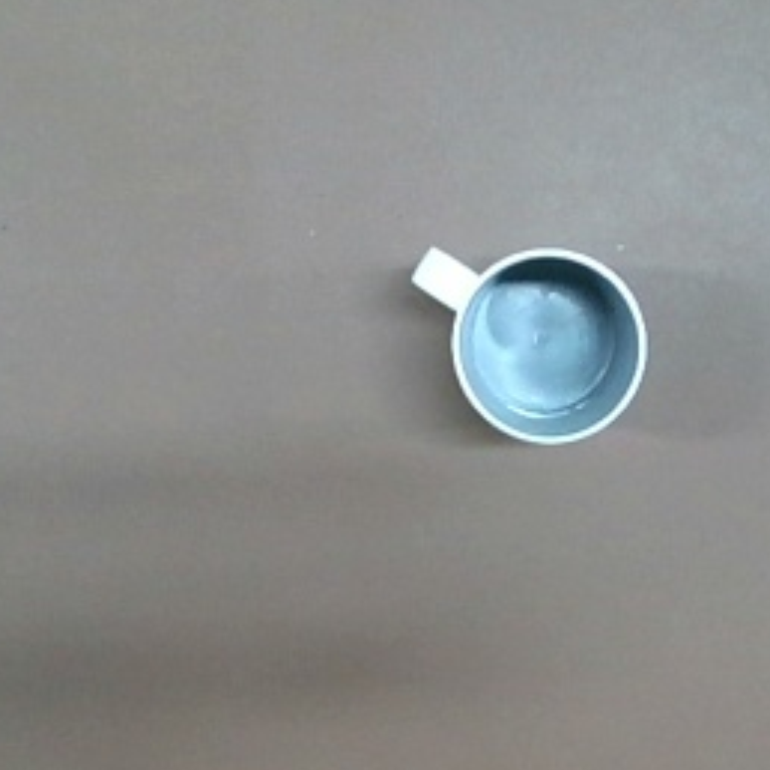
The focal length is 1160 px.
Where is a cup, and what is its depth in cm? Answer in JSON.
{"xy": [547, 341], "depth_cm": 58.6}
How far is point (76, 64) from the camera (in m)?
0.566
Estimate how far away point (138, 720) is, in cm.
64.2
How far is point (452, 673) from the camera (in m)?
0.630
